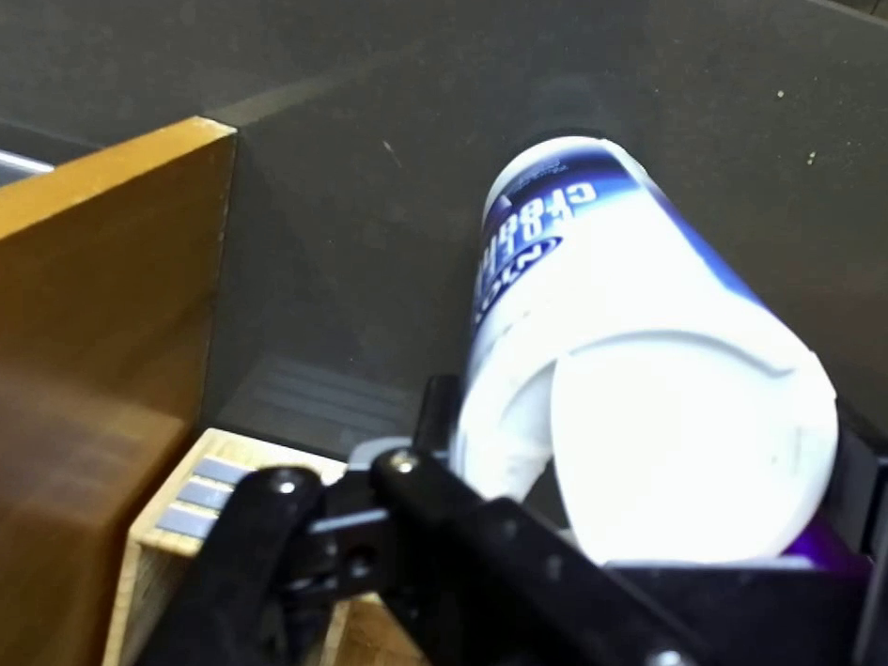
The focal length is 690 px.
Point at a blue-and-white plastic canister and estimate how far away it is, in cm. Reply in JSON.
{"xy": [645, 379], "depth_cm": 13.1}
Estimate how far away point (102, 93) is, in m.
0.308
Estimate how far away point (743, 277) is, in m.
0.322
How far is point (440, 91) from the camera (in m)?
0.296
